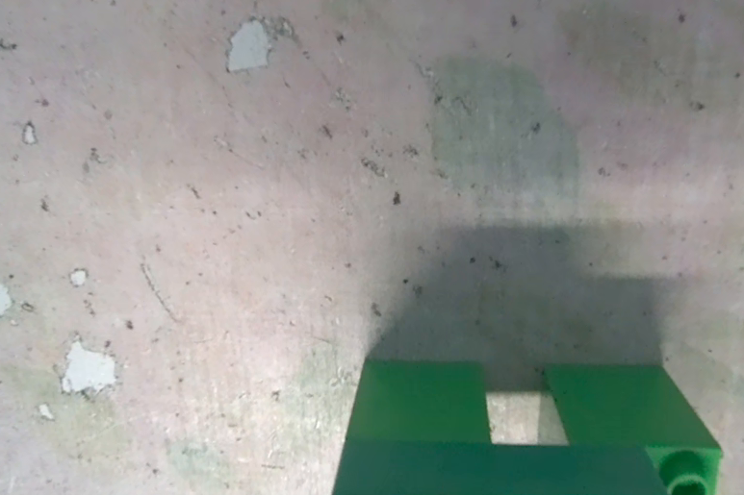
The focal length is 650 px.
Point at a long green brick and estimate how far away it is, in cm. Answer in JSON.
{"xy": [419, 402], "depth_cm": 15.0}
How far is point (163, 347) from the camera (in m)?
0.177
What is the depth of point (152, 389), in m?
0.181
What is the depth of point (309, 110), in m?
0.157
